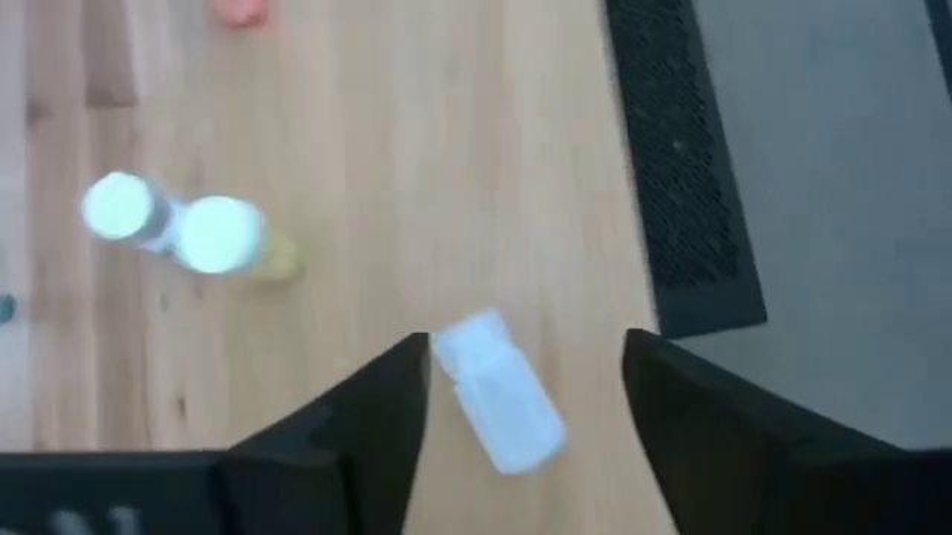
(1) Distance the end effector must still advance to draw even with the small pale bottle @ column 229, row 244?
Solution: Approximately 6 cm.
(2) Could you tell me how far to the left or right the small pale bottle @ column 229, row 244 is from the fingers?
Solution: It comes to 10 cm left.
